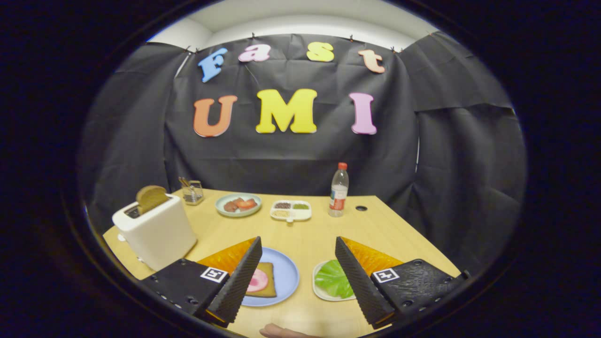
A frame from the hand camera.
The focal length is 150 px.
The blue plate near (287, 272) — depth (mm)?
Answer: 244
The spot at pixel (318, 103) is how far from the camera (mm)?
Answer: 819
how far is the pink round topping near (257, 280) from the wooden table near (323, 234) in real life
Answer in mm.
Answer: 273
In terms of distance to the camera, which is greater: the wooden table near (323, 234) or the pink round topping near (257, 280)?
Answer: wooden table
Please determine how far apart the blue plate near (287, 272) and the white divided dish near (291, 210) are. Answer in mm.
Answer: 321
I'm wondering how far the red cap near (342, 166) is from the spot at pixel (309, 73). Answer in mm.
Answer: 764
